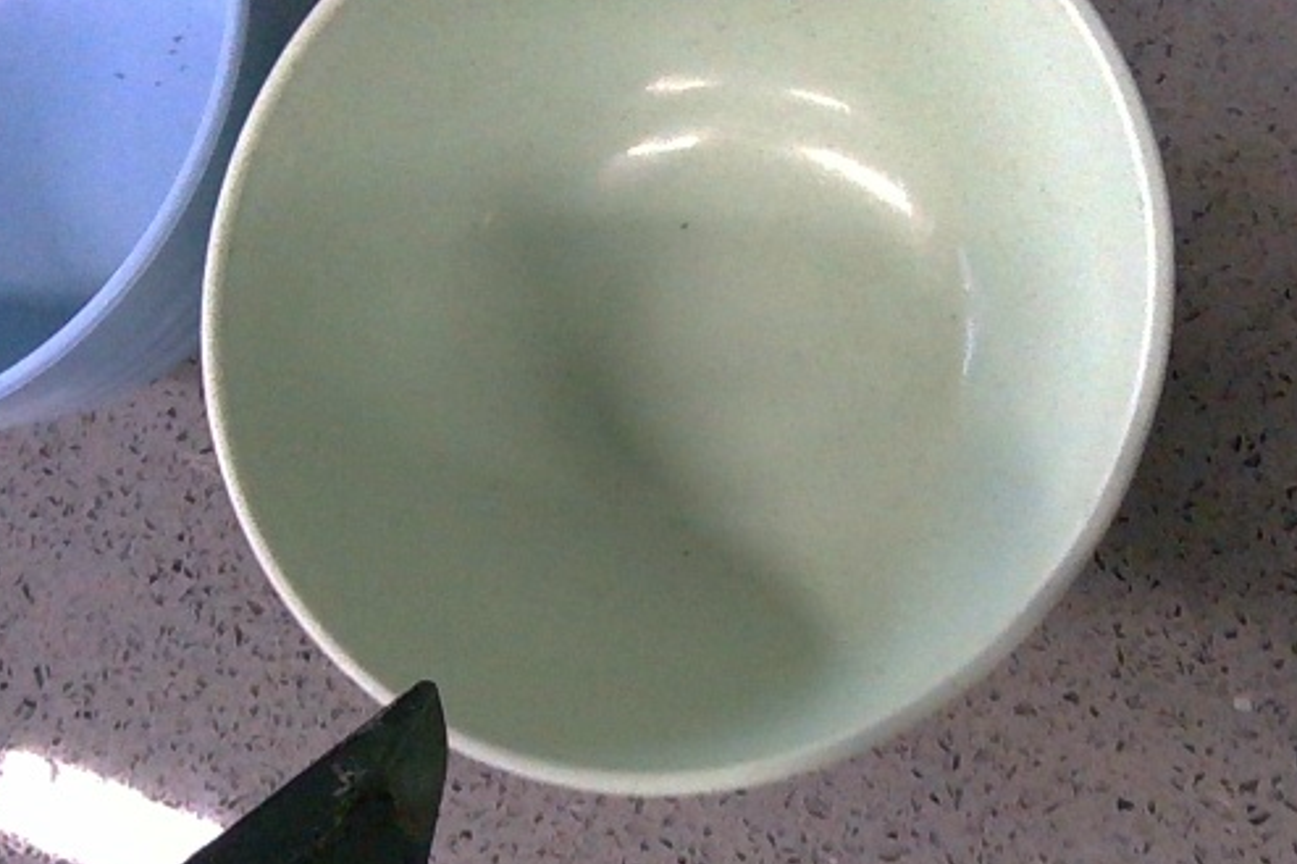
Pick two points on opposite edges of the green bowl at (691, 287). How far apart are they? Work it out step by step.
Physical size ≈ 13.3 cm
Opposite edges: (206, 313), (1169, 313)
Size in pixels = 1169 − 206 = 963 px
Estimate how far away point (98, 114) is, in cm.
22.5
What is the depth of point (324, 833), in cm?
7.6
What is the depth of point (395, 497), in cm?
16.7
